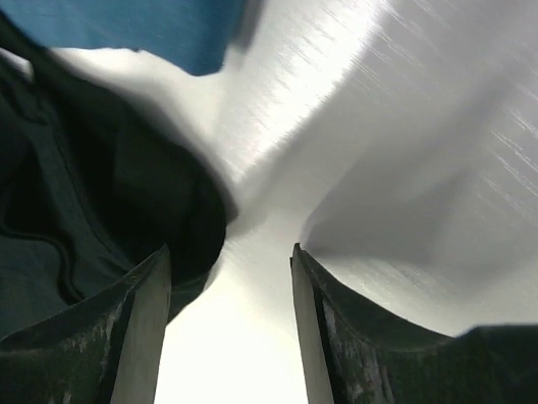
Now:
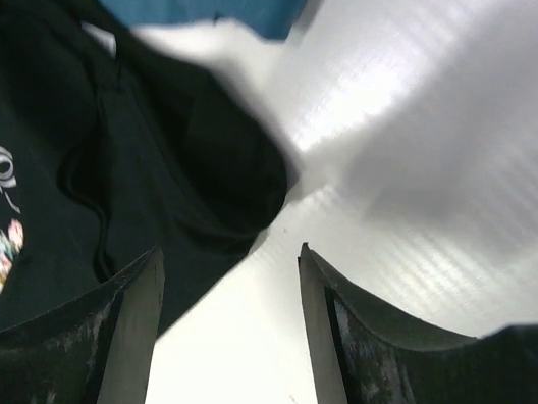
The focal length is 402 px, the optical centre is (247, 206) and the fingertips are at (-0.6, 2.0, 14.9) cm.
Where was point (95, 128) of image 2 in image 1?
[28, 158]
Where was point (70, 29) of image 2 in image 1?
out of view
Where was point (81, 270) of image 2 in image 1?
[51, 291]
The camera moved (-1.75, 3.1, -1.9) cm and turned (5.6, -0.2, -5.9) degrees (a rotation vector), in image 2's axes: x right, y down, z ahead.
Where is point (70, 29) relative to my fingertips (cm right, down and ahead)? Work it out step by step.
Same point in image 1: out of view, so can't triangulate
Estimated depth ≈ 21.1 cm
Right of the camera ≈ -9.4 cm
Down from the camera ≈ -9.4 cm
From the fingertips = (right, down, depth) - fingertips = (-9.4, -9.4, 21.1) - (-0.6, 2.0, 14.9) = (-8.8, -11.4, 6.2) cm
If I closed now, would that point be between the fingertips? no
